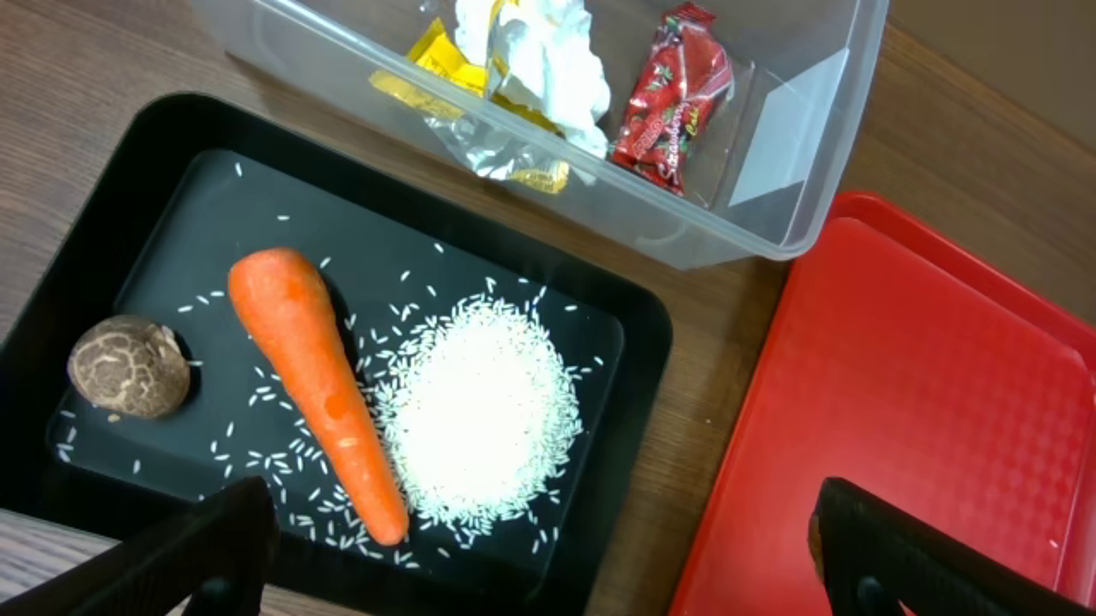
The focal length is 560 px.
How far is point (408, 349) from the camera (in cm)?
29.1
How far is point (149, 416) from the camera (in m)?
0.246
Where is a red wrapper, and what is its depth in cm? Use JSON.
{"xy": [687, 77], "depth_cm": 32.0}
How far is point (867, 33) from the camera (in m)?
0.270
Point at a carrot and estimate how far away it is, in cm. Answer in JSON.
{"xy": [276, 283], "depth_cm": 24.4}
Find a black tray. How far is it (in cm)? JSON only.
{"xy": [218, 189], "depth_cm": 27.7}
